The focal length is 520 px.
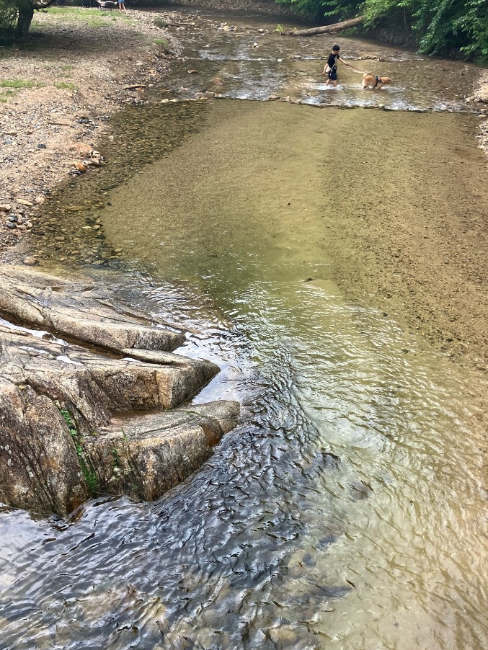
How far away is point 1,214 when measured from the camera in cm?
989

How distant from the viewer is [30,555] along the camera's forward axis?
173 inches

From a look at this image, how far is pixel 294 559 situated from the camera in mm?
4519

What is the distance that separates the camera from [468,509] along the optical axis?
16.6ft

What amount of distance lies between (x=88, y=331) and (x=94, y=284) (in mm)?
1967

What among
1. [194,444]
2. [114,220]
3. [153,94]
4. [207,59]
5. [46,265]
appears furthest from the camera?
[207,59]

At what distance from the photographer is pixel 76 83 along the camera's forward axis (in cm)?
1681

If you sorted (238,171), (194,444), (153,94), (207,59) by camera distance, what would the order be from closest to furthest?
(194,444)
(238,171)
(153,94)
(207,59)

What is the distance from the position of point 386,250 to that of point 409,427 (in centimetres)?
445

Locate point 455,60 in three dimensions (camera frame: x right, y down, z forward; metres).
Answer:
(9.81, -12.25, 24.29)

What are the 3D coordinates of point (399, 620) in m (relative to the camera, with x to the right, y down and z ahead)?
(1.26, 2.39, 4.09)

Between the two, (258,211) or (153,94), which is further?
(153,94)

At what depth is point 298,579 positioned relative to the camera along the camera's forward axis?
14.3ft

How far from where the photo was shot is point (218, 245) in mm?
9602

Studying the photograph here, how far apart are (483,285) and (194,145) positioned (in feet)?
28.6

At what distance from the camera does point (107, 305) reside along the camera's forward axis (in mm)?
7378

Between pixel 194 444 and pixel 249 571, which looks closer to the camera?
pixel 249 571

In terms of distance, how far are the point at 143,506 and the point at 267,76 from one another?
795 inches

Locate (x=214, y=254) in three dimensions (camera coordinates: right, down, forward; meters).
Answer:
(-0.53, -1.26, 9.32)

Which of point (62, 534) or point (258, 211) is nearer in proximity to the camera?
point (62, 534)

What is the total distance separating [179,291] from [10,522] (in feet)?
14.7

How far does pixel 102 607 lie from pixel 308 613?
166 centimetres

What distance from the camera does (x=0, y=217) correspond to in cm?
977
